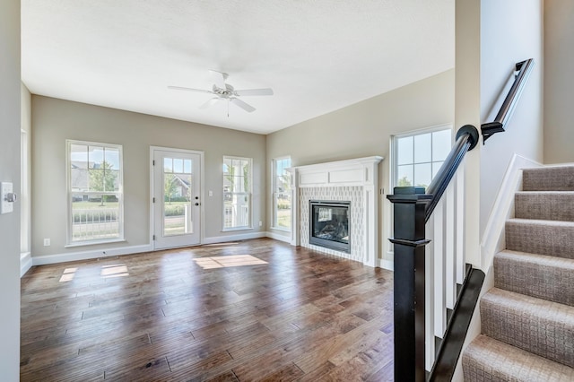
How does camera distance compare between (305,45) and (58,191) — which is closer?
(305,45)

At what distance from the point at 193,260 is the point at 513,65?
4615mm

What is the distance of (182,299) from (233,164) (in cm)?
396

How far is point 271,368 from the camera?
1713 mm

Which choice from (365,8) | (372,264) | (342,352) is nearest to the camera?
(342,352)

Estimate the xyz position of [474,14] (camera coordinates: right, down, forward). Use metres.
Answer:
(1.06, -1.00, 1.46)

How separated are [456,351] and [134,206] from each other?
17.4ft

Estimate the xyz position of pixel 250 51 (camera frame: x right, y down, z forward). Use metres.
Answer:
(-0.40, -1.54, 2.85)

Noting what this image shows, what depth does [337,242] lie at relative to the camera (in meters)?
4.79

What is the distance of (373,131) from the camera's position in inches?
165

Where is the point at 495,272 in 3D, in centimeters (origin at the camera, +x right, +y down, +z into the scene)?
(118, 46, 146)

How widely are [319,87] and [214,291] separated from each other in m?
3.12

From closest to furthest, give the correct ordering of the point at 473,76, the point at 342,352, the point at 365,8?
1. the point at 473,76
2. the point at 342,352
3. the point at 365,8

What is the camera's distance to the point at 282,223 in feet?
20.8

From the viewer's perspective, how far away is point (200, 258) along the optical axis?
451cm

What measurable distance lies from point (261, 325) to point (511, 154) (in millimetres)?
2365

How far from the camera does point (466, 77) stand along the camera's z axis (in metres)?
1.49

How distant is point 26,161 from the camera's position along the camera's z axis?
12.8ft

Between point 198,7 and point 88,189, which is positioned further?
point 88,189

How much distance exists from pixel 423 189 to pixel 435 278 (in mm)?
489

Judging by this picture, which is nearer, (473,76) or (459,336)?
(459,336)

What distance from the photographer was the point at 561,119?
2.52 metres

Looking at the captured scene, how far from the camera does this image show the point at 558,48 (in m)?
2.54
